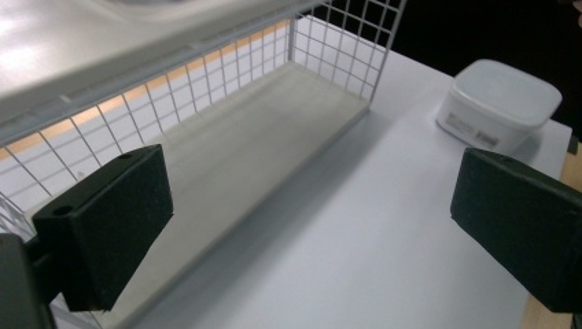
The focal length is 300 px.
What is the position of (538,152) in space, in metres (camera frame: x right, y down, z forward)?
(0.334, -0.015, 0.394)

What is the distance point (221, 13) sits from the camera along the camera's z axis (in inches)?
6.08

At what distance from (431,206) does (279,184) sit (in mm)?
172

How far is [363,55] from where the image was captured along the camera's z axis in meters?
0.521

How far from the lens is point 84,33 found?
0.131 metres

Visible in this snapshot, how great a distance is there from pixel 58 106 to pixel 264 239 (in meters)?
0.211

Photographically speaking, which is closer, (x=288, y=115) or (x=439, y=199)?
(x=439, y=199)

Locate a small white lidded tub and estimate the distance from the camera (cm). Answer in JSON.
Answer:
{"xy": [498, 103], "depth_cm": 35.4}

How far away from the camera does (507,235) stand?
7.5 cm

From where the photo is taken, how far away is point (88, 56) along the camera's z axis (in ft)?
0.393

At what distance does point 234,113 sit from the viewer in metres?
0.385

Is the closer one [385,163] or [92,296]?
[92,296]

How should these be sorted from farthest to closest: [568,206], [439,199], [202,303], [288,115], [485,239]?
[288,115] > [439,199] > [202,303] > [485,239] > [568,206]

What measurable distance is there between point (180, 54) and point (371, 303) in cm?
24.4

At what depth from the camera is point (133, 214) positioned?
2.94 inches

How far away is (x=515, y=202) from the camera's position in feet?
0.237

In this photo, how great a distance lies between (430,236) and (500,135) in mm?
163

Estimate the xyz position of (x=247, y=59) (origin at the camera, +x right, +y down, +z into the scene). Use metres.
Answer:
(-0.068, -0.170, 0.483)
